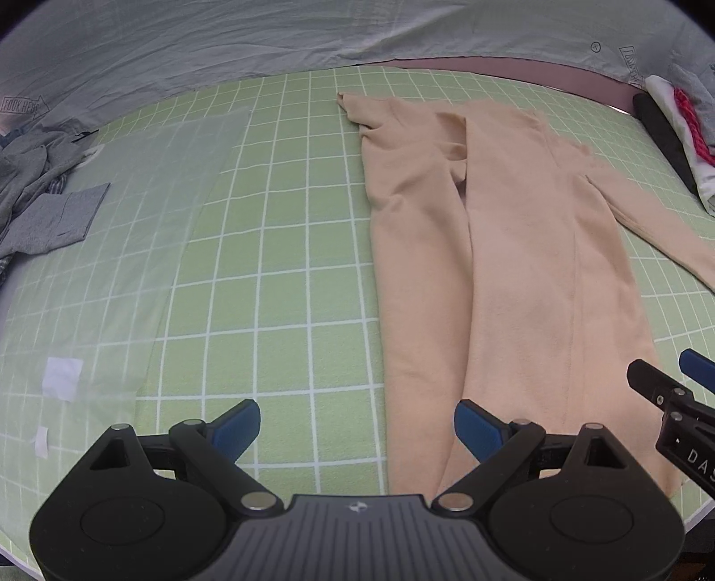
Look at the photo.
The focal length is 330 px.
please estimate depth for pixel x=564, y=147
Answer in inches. 13.1 inches
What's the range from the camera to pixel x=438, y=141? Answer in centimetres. 29.3 centimetres
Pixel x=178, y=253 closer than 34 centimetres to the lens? yep
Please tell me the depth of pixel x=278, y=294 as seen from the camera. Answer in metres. 0.240 metres
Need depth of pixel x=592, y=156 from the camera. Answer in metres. 0.332 metres
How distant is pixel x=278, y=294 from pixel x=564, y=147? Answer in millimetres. 409 millimetres
